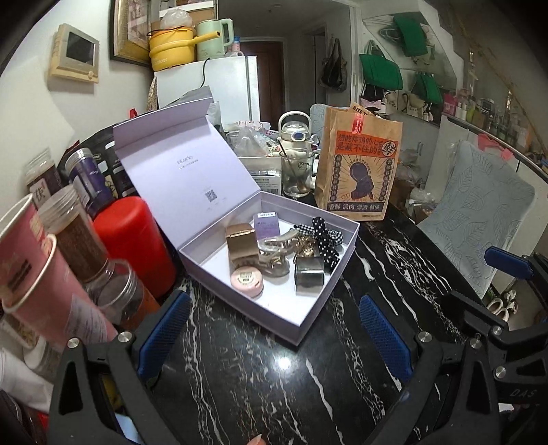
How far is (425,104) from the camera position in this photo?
162.2cm

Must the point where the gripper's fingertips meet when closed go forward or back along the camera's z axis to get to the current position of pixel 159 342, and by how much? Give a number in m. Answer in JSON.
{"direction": "back", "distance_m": 0.058}

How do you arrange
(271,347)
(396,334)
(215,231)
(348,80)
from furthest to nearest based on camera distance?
1. (348,80)
2. (215,231)
3. (271,347)
4. (396,334)

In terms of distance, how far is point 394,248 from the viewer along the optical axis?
37.9 cm

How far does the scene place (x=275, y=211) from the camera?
45.4 centimetres

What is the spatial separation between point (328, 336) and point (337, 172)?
28.9 cm

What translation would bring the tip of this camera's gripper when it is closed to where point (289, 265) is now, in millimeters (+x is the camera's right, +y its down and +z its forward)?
(29, 23, 225)

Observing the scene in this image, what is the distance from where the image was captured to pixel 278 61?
285.2 cm

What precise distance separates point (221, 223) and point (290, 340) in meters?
0.237

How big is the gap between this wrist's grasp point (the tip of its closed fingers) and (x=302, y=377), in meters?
0.171

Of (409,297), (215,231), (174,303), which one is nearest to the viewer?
(174,303)

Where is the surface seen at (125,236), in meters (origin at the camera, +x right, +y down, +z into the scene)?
(-0.192, 0.006, 0.225)

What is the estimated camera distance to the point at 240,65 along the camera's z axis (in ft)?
2.562

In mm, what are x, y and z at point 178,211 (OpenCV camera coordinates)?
(-159, -34, 329)

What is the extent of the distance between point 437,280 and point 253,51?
13.292ft

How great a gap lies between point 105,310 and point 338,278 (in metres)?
0.334

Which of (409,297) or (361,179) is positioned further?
(361,179)

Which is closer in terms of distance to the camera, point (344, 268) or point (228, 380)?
point (228, 380)

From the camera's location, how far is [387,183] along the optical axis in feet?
1.276

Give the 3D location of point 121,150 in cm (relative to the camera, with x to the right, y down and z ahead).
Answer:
(-27.3, -14.6, 28.6)

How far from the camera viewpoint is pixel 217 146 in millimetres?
411

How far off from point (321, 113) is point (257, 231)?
2.463 feet

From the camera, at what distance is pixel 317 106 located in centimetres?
85.5

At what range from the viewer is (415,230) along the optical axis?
41.8cm

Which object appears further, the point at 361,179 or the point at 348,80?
the point at 348,80

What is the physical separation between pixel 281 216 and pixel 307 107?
3182 mm

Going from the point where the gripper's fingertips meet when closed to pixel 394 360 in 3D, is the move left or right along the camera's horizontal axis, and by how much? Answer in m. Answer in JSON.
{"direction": "right", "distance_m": 0.051}
